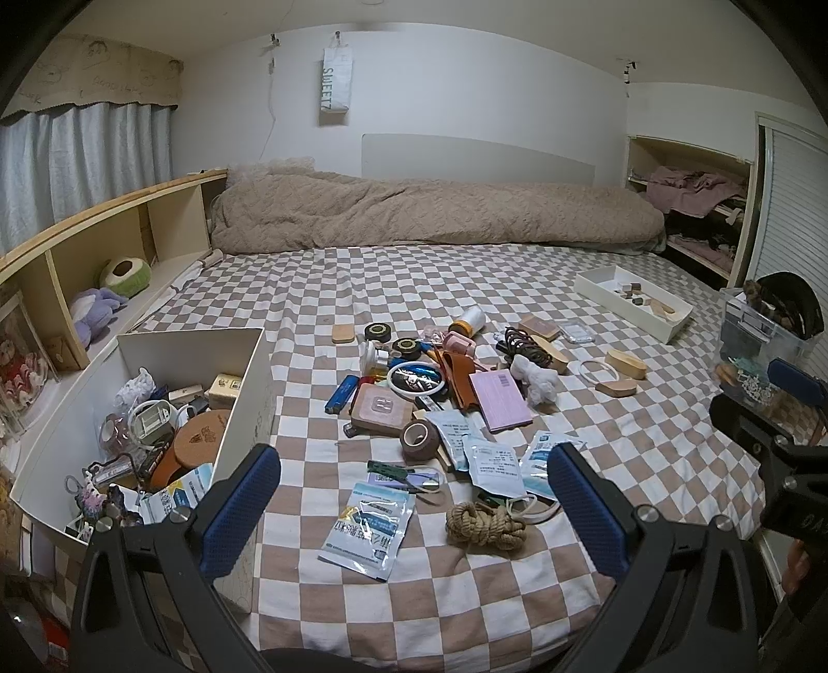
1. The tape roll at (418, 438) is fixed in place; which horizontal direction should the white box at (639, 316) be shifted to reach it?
left
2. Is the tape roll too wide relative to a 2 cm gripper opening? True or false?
true
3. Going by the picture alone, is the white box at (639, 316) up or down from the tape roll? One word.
up
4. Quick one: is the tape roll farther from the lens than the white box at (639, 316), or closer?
closer
